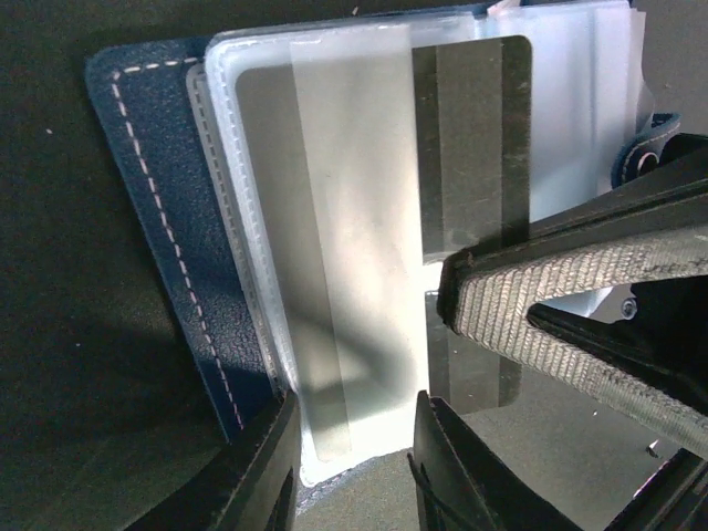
How far does the camera sit from pixel (x=33, y=386)?
Answer:
About 7.2 centimeters
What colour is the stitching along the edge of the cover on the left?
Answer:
The stitching is a pale, whitish colour.
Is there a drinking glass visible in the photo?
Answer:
No, there is not.
What distance separates the dark blue stitched cover located at (x=166, y=199) from the camera?
Answer:
About 7.4 centimeters
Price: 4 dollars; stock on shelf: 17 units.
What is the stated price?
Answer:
4 dollars
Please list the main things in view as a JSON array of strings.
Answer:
["blue stitched cover", "clear plastic sleeves", "black gripper fingers", "grey ribbed pad", "dark surface"]
